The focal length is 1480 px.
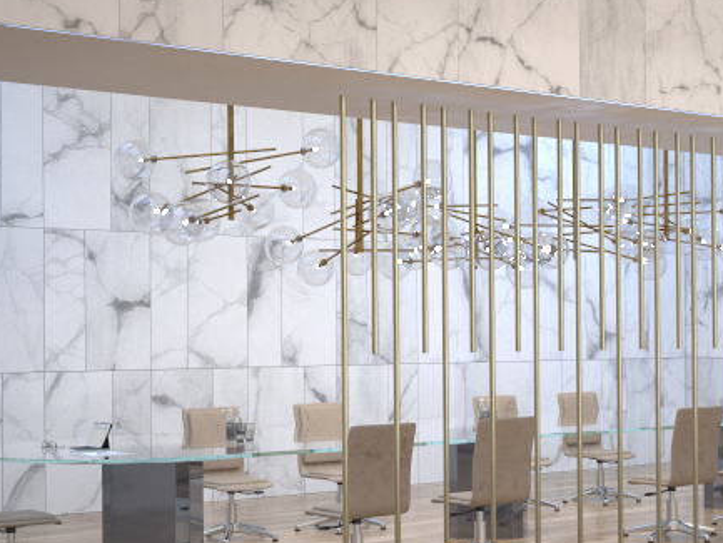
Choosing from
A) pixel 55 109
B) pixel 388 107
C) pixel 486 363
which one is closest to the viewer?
pixel 388 107

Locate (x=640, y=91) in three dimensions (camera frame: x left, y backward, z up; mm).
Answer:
(-1175, -6192, 761)

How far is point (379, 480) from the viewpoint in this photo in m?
9.17

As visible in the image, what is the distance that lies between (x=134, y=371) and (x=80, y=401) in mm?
568

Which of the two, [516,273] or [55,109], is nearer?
[516,273]

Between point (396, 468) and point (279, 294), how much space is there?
879cm

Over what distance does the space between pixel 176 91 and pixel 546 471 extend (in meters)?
11.1

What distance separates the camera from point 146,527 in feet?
31.2

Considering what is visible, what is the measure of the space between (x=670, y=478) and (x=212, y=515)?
167 inches

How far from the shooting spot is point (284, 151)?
14576 mm

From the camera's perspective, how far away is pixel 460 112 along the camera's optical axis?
6429 mm

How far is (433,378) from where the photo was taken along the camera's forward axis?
15464 mm

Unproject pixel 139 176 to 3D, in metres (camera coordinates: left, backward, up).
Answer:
(1.48, -10.15, 0.63)

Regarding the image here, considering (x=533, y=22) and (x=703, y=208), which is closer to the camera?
(x=533, y=22)

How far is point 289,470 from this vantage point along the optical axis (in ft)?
47.4

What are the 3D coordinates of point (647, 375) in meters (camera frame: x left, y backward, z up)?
(-3.36, -17.21, -1.22)

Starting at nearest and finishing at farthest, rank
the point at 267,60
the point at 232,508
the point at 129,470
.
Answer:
the point at 267,60, the point at 129,470, the point at 232,508

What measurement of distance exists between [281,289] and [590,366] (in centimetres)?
414

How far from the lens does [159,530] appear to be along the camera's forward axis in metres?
9.52

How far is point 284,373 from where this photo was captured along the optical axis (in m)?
14.5

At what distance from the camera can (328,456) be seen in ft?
39.7

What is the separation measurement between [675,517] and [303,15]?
678cm
